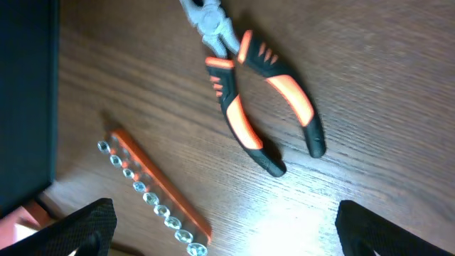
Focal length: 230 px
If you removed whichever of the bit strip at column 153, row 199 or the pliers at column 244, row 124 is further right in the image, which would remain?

the bit strip

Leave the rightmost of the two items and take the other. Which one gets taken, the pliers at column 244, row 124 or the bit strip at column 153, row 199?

the bit strip

